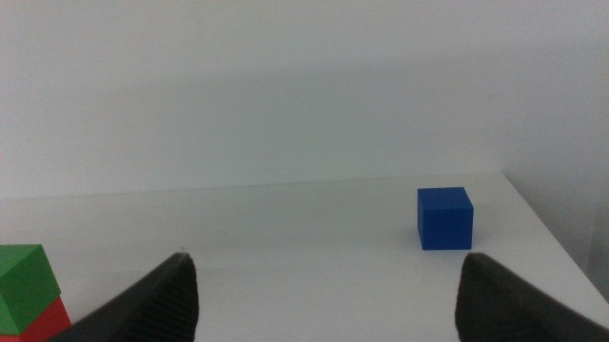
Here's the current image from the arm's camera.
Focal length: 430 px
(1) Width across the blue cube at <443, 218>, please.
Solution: 5.3 centimetres
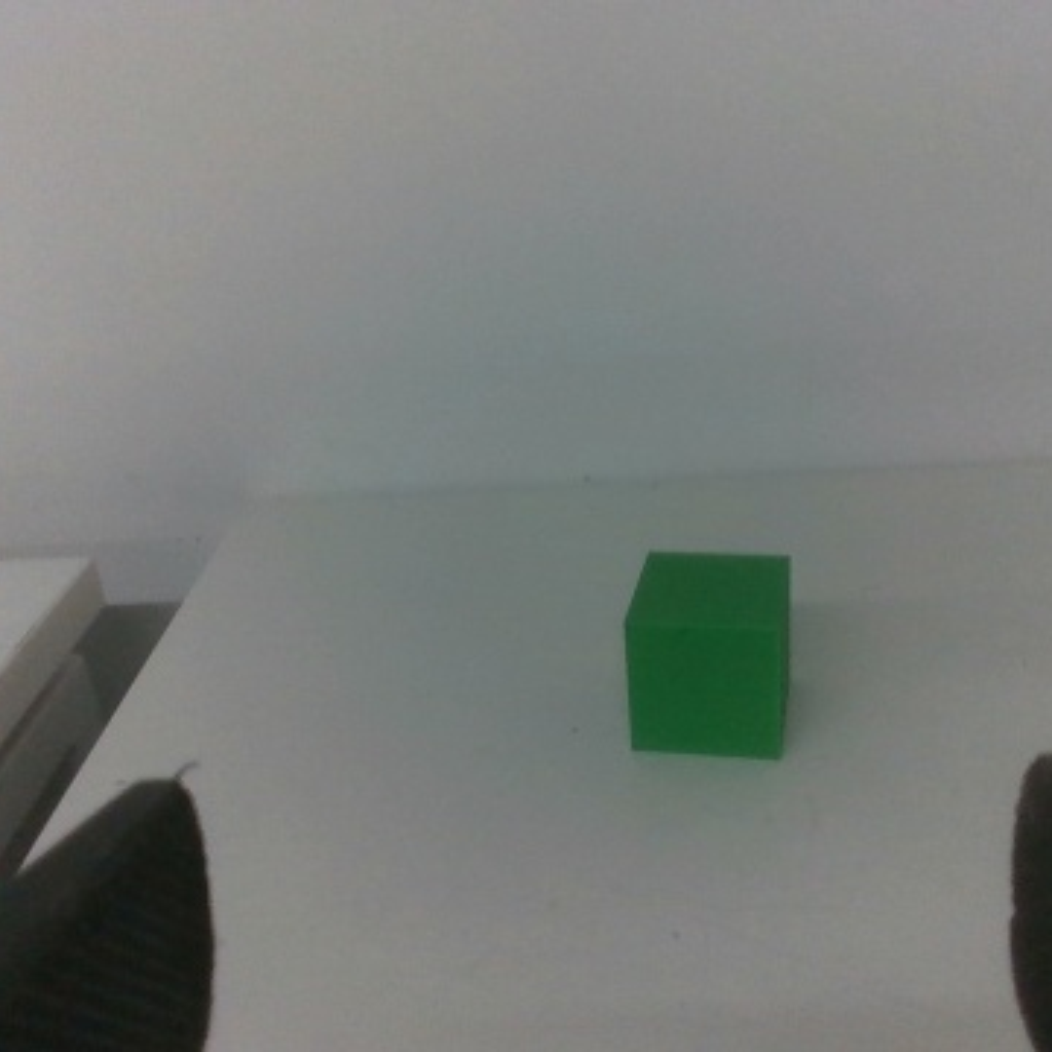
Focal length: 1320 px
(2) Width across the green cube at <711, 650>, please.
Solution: 5.2 centimetres
